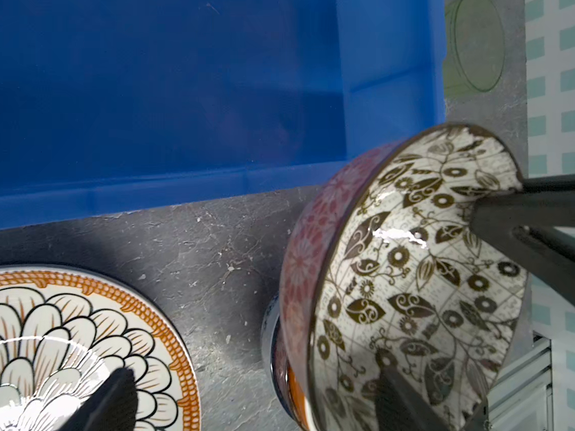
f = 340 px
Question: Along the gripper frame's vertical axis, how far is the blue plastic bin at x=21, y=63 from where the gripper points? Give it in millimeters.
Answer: 62 millimeters up

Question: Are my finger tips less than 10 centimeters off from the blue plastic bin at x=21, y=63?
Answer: No

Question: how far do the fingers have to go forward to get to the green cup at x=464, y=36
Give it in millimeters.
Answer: About 253 millimeters

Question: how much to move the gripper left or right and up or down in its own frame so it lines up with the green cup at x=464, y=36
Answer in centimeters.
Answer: 18.4 centimeters right; 7.1 centimeters up

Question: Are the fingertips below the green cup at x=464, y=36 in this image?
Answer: Yes

